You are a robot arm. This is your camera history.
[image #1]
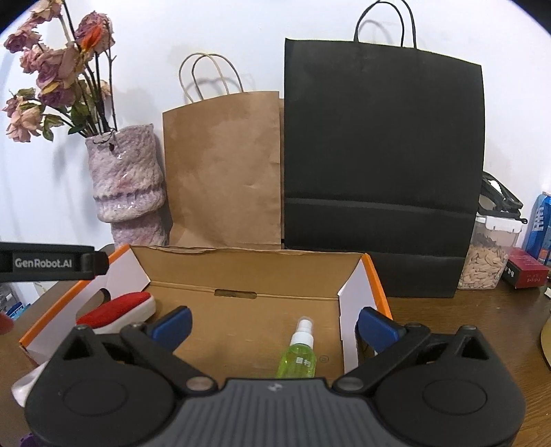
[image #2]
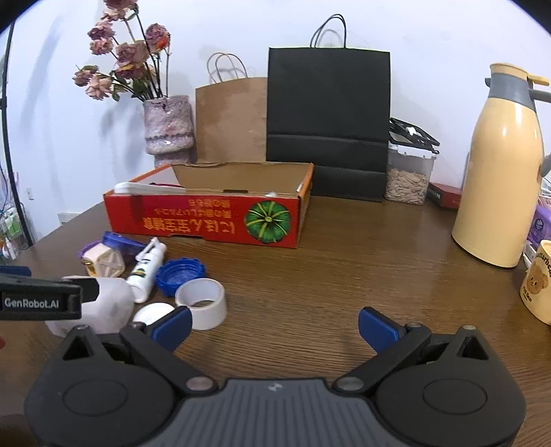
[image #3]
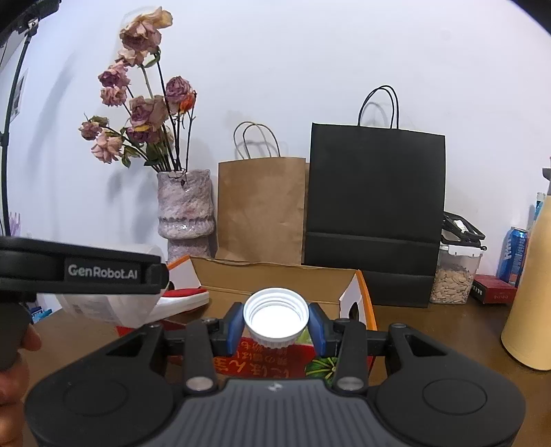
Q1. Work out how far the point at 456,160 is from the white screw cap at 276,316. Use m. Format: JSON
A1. {"result_m": 0.552}

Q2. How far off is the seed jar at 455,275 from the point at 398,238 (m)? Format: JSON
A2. {"result_m": 0.149}

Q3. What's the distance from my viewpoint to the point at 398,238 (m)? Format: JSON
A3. {"result_m": 0.413}

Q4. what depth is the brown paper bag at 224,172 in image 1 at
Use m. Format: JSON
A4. {"result_m": 0.338}

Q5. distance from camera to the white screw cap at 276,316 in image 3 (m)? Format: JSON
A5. {"result_m": 0.137}

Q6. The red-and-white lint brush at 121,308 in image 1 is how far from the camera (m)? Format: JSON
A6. {"result_m": 0.229}

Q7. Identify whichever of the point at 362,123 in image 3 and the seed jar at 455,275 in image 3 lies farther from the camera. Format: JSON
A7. {"result": "point at 362,123 in image 3"}

